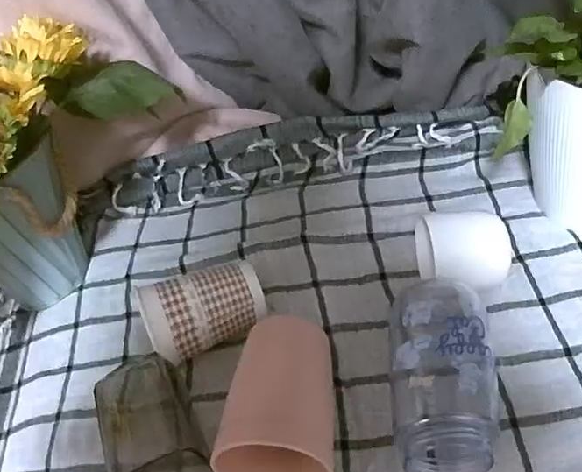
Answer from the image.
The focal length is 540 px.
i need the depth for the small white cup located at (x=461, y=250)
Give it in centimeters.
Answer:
38.1 cm
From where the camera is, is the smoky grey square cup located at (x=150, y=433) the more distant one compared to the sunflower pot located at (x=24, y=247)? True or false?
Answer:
False
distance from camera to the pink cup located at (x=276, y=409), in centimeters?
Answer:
30.1 cm
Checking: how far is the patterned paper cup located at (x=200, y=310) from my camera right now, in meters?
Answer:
0.397 m
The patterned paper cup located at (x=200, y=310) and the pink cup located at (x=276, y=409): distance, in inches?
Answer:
4.8 in
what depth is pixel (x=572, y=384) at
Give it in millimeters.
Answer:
332 mm
